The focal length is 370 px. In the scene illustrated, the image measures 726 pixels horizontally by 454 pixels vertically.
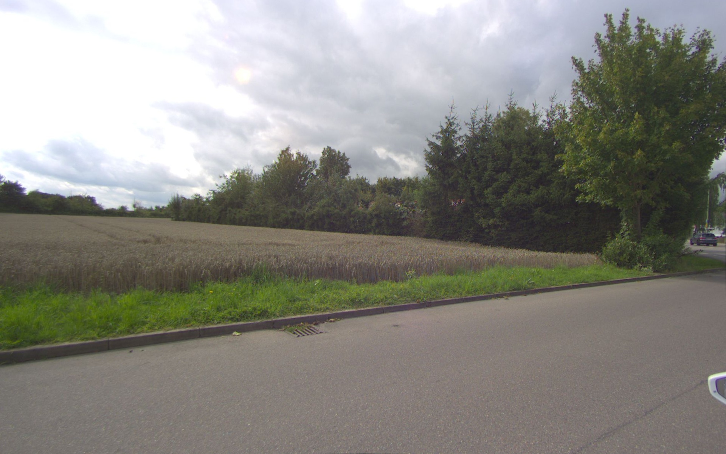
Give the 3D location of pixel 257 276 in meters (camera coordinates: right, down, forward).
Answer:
(-2.05, 0.85, 7.03)

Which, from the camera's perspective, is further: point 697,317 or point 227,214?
point 227,214

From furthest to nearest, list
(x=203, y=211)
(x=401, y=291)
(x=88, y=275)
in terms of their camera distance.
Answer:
(x=203, y=211) → (x=401, y=291) → (x=88, y=275)

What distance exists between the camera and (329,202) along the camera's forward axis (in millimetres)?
38489

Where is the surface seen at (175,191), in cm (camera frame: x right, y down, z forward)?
(-3894, -754, 7620)

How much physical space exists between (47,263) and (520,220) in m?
21.0

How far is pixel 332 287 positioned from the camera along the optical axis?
7.23 meters

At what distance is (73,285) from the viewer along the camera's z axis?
575cm

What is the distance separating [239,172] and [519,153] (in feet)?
158

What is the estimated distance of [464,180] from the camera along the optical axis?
24.2 m

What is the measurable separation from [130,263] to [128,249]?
188 centimetres

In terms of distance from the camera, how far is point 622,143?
533 inches

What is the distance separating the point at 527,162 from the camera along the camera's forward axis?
21498 mm

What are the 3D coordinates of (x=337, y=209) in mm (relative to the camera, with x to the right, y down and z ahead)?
(-2699, -1829, 34850)

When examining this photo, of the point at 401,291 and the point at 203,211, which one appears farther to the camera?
the point at 203,211

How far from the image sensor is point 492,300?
7.59 metres

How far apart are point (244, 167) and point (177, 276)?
185ft

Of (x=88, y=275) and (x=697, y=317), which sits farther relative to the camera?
(x=697, y=317)

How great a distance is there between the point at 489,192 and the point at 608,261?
8973 mm

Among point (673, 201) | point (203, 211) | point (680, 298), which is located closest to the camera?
point (680, 298)

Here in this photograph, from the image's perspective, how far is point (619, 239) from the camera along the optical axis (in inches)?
565

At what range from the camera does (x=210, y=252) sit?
786cm

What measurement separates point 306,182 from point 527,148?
26.8m
